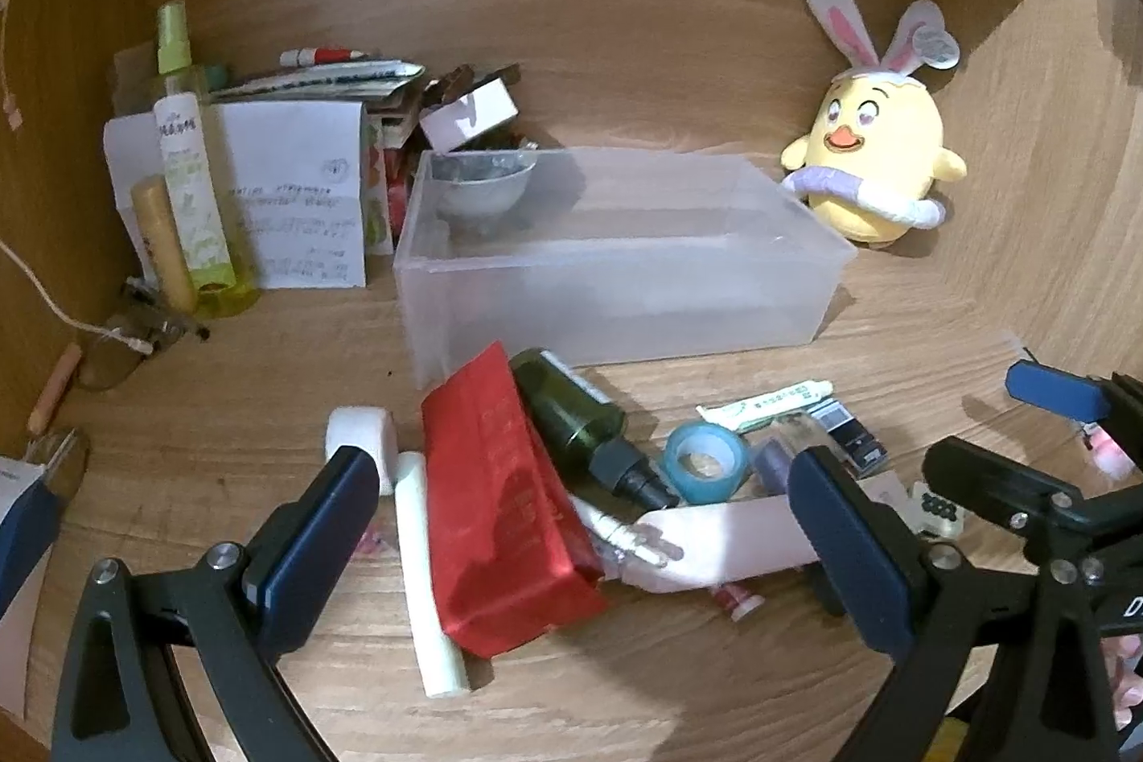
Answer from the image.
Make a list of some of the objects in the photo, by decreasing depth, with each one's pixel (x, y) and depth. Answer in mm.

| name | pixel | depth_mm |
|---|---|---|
| gray bowl | [461, 198] | 358 |
| white paper sheet | [301, 185] | 281 |
| green spray bottle | [223, 283] | 275 |
| toothpaste tube | [746, 414] | 240 |
| clear plastic bin | [587, 256] | 229 |
| blue tape roll | [715, 441] | 223 |
| dark green bottle | [580, 427] | 195 |
| white tape roll | [372, 430] | 184 |
| white tube | [709, 545] | 165 |
| white tube | [626, 538] | 157 |
| red box | [513, 562] | 141 |
| white tube | [440, 661] | 130 |

